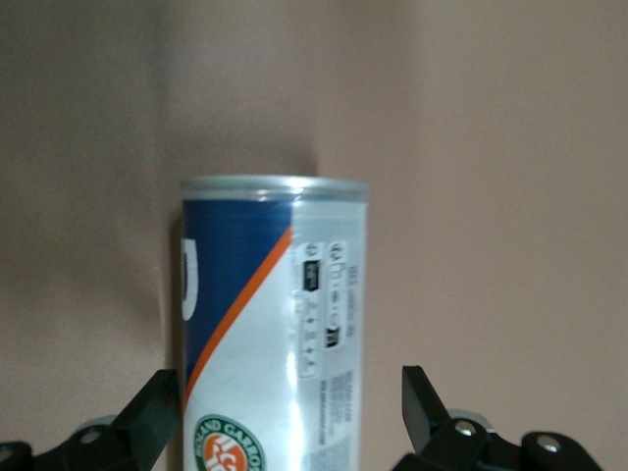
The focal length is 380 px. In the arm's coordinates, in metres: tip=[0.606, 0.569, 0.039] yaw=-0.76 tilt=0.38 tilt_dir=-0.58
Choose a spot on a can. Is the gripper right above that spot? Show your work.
Can: pixel (275, 324)
Going straight down, the gripper lands at: (291, 375)
Error right in the image ~ -0.015 m
Error up in the image ~ 0.032 m
Image right, in the arm's axes = (cos(yaw), sin(yaw)) = (cos(-0.76), sin(-0.76)) = (0.725, -0.689)
Image up, in the arm's axes = (-sin(yaw), cos(yaw)) = (0.689, 0.725)
Move = error right * image right + error up * image up = -0.015 * (0.725, -0.689) + 0.032 * (0.689, 0.725) = (0.011, 0.034) m
New position = tip + move = (0.606, 0.569) + (0.011, 0.034) = (0.617, 0.603) m
Distance to move = sqrt(0.011**2 + 0.034**2) = 0.036 m
Lined up (within 0.02 m)? 0.036 >= 0.02, so no
